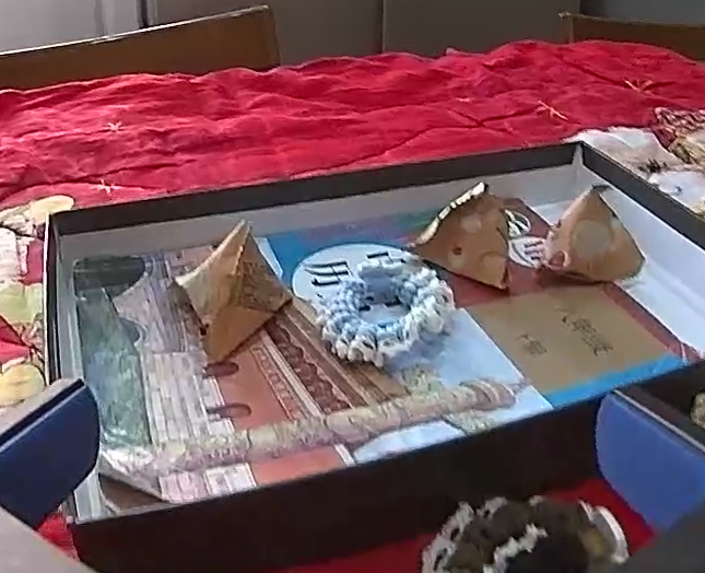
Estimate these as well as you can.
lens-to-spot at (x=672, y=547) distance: 3.0 inches.
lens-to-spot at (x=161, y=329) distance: 14.5 inches.
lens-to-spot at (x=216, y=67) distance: 34.0 inches.
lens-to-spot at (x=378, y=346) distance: 13.4 inches.
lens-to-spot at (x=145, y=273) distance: 15.9 inches.
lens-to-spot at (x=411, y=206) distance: 18.2 inches.
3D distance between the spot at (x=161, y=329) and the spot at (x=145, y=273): 1.9 inches.
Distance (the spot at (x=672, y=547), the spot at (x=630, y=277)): 13.9 inches.
